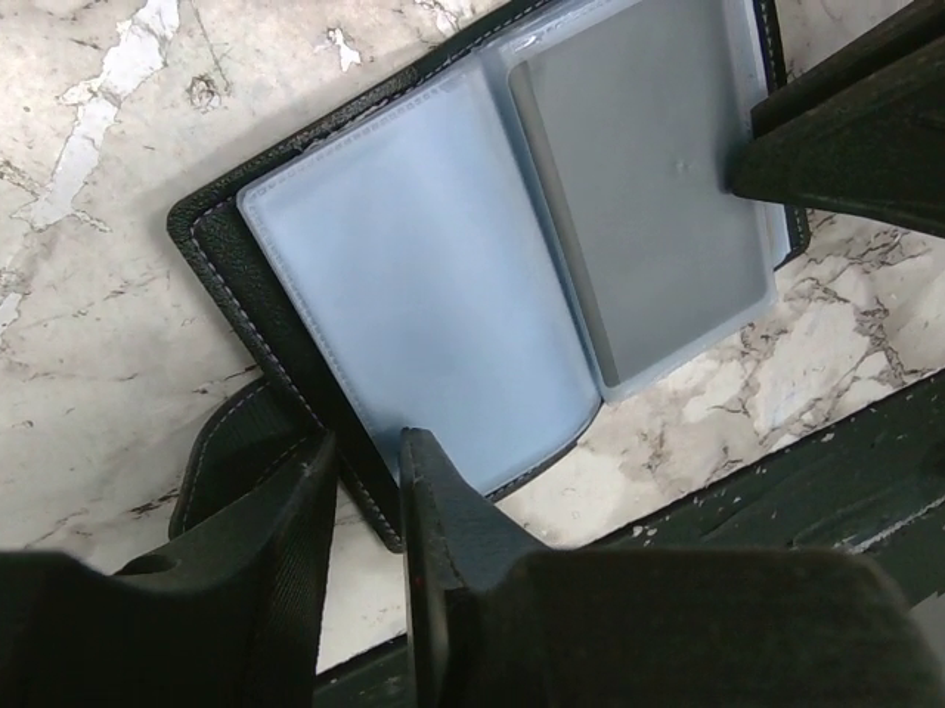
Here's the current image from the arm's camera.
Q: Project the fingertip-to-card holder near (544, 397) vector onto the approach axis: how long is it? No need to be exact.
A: 18 mm.
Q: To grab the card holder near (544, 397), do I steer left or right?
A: Right.
